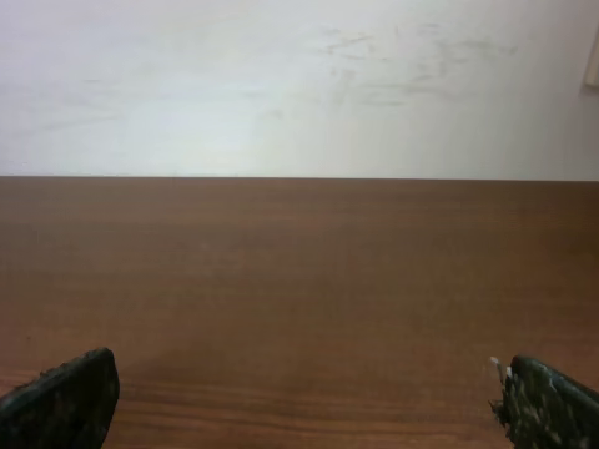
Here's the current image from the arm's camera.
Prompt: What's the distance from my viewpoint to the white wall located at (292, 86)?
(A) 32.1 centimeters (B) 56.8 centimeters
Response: (B) 56.8 centimeters

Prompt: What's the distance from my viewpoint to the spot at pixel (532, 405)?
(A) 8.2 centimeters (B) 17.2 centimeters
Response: (A) 8.2 centimeters

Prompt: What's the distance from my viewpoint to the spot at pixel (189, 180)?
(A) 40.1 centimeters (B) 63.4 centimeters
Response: (B) 63.4 centimeters

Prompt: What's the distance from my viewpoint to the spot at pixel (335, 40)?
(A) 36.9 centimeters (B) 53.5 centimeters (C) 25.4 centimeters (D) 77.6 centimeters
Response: (B) 53.5 centimeters

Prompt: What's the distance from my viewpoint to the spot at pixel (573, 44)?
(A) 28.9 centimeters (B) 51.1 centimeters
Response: (B) 51.1 centimeters

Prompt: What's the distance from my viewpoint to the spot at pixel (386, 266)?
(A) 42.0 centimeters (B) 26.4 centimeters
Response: (A) 42.0 centimeters

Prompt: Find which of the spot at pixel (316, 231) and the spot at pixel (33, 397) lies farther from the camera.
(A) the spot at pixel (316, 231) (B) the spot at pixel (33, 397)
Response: (A) the spot at pixel (316, 231)

